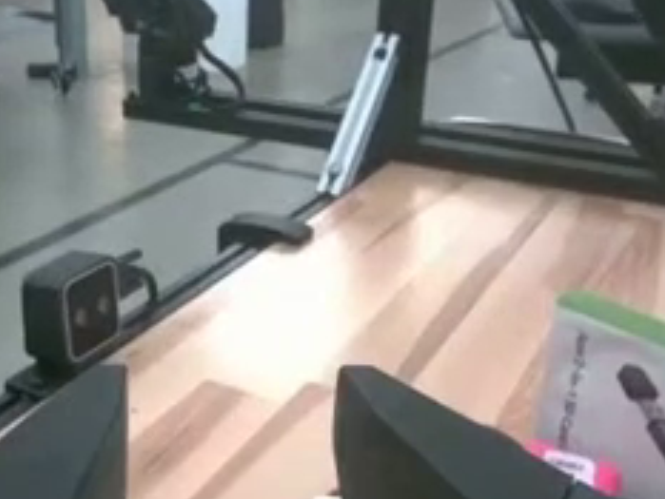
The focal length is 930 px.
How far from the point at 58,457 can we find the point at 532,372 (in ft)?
1.454

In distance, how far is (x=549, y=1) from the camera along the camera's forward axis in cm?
75.3

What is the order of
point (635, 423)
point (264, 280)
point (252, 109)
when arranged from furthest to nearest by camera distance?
1. point (252, 109)
2. point (264, 280)
3. point (635, 423)

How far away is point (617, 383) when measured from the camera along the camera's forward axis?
1.193ft

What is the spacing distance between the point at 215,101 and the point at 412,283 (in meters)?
0.398

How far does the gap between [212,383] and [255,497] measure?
0.090 metres

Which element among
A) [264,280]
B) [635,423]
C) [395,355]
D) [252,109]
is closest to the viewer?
[635,423]

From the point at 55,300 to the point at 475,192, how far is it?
414mm

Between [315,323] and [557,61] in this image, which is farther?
[557,61]

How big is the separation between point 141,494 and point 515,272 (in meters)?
0.323

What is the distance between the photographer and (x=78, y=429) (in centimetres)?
8.2

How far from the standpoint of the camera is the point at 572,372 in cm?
37.4

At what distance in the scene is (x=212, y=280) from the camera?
0.574 m

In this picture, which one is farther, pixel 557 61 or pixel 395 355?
pixel 557 61

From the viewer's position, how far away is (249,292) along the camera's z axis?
1.854 ft

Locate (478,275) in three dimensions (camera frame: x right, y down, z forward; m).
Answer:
(0.087, 0.016, 0.613)

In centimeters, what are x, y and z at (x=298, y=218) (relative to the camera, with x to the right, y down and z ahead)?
(-2.7, -2.3, 68.1)

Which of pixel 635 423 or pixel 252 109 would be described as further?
pixel 252 109

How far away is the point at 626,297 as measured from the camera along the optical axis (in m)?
0.597

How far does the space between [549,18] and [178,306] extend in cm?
39.3

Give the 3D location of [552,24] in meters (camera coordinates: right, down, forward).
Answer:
(0.163, -0.173, 0.756)

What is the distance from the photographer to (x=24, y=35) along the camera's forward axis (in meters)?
4.616

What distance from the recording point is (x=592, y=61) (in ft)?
2.462
